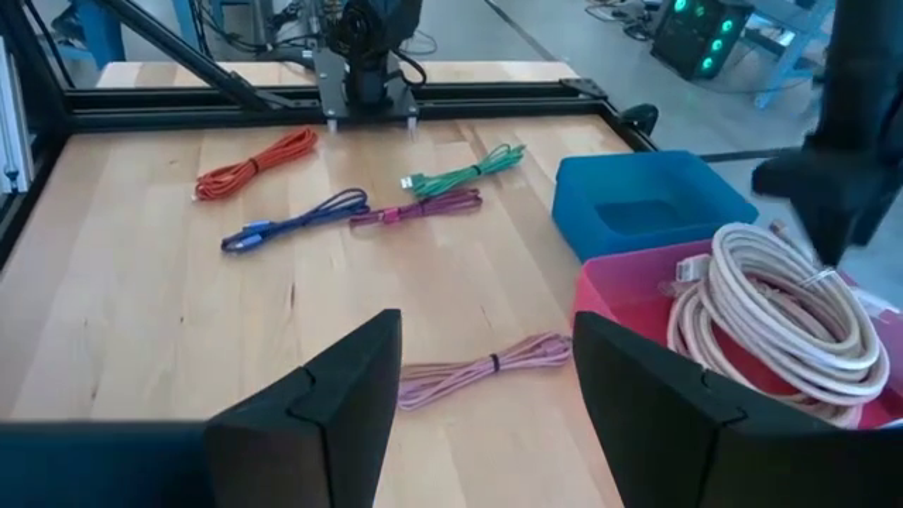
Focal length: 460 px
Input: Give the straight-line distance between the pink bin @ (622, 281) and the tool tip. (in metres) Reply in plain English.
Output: 0.337 m in a straight line.
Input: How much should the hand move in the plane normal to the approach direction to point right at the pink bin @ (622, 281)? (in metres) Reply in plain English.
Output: Shift 0.144 m right and 0.115 m down.
